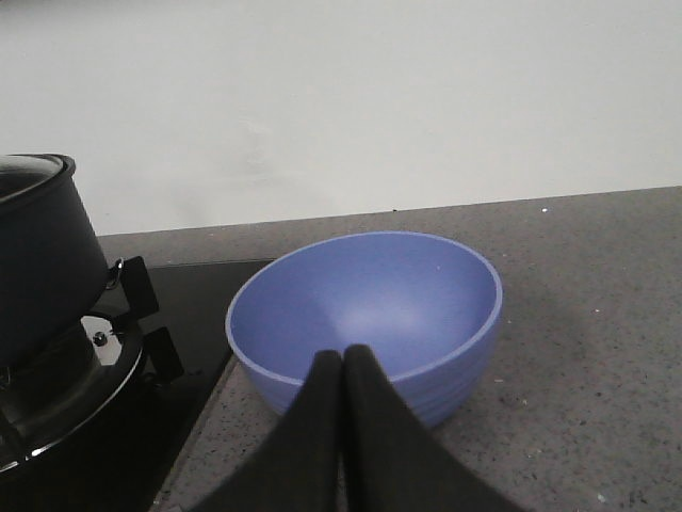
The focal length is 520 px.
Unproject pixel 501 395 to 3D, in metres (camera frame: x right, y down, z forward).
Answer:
(0.089, 0.085, 0.298)

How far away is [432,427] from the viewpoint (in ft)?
0.830

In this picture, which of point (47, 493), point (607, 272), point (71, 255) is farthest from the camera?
point (607, 272)

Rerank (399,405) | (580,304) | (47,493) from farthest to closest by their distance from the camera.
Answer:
(580,304), (47,493), (399,405)

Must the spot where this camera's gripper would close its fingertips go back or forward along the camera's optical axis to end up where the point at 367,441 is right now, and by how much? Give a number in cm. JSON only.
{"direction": "back", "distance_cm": 4.0}

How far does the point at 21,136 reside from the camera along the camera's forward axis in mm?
596

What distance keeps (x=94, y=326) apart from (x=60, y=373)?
6.5 cm

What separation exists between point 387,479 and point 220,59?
1.738 feet

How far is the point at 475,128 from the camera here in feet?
1.719

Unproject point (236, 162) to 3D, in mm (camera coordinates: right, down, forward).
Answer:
(-120, -91, 575)

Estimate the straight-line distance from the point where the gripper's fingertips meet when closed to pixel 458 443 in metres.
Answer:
0.181

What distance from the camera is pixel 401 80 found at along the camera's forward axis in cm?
51.5

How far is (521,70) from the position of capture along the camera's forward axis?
496 mm

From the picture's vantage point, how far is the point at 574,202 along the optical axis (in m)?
0.505

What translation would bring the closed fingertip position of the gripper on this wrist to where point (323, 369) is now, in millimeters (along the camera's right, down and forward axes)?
(-5, -8, -17)

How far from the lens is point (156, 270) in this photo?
0.507m

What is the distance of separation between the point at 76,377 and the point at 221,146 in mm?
297

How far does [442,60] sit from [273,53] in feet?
0.547

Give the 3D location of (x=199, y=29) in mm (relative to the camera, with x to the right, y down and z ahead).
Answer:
(-145, -214, 522)

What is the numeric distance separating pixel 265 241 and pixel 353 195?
10.9 cm

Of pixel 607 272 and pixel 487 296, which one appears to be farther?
pixel 607 272

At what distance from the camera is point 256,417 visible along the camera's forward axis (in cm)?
31.7

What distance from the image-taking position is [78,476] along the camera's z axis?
291 mm

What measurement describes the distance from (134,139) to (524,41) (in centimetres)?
41.5

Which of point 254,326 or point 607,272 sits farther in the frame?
point 607,272

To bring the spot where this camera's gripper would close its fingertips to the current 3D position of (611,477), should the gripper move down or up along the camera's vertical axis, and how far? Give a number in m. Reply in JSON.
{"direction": "down", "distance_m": 0.076}

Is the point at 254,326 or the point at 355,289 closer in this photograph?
the point at 254,326
